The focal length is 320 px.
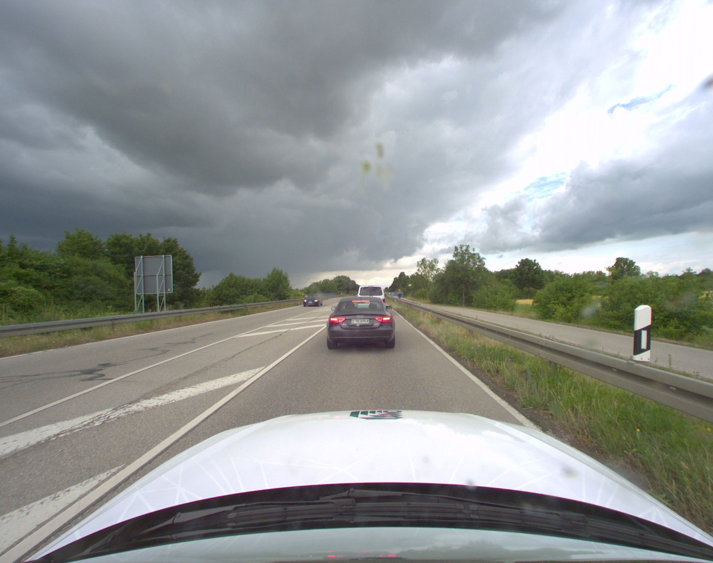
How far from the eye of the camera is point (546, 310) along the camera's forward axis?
1622cm

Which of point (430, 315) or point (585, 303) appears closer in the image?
point (430, 315)

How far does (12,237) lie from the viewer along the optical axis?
21.7 m

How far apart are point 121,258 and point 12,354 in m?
26.4

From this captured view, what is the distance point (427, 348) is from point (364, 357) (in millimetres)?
1827

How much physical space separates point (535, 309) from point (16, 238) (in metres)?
33.8

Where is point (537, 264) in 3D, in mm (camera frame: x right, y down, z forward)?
(39254, -3668, 66698)

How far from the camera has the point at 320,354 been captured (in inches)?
305

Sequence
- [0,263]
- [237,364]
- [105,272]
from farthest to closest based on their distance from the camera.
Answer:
[105,272], [0,263], [237,364]

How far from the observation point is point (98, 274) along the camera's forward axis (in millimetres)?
25226

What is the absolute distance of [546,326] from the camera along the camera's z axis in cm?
1260

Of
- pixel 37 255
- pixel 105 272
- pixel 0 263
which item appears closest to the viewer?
pixel 0 263

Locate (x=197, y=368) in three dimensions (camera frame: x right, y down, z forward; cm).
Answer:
(-320, 176, 657)

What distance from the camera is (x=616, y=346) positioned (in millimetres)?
7943

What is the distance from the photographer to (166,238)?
33.3 m

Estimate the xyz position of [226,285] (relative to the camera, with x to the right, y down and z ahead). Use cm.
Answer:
(-1660, 60, 4193)

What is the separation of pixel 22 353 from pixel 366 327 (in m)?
9.21

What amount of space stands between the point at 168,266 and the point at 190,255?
17748mm

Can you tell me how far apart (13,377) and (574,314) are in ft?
61.3

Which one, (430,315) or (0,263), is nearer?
(430,315)

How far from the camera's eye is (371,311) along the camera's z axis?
307 inches

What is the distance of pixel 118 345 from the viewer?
32.8ft

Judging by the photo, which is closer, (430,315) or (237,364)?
(237,364)
